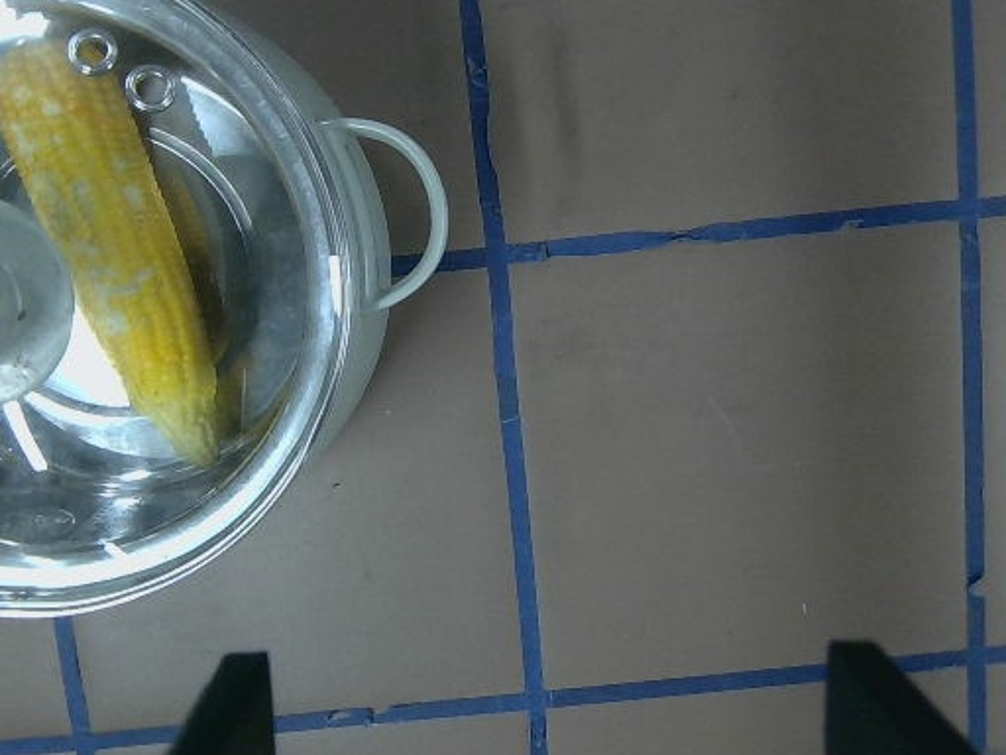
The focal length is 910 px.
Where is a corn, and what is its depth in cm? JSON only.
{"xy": [67, 128], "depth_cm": 35.2}
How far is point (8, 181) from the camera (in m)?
0.407
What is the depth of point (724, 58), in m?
0.440
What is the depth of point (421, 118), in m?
0.444
